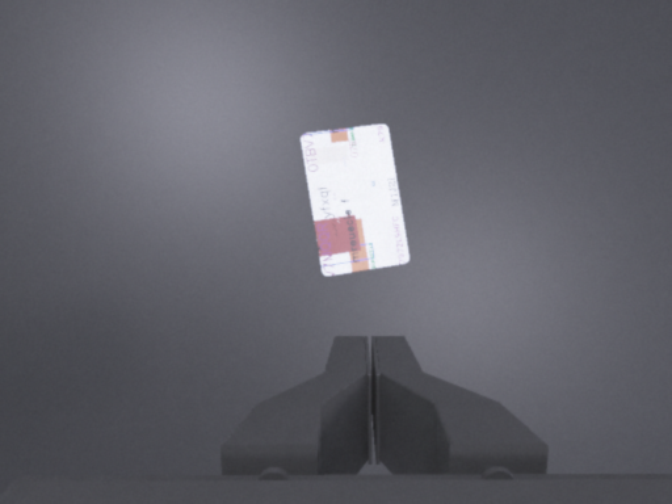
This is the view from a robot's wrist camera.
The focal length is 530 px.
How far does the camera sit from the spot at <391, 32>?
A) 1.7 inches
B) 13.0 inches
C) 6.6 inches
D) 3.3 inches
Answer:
B
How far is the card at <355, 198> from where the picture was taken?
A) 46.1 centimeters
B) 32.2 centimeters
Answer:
B
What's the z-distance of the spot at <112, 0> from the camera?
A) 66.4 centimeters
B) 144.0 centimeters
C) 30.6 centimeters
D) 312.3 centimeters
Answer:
C
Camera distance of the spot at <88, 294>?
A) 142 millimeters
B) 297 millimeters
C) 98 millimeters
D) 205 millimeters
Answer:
B
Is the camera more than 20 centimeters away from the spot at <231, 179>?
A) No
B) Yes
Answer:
B
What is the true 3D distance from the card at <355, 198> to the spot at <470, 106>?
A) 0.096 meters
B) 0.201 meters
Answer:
A
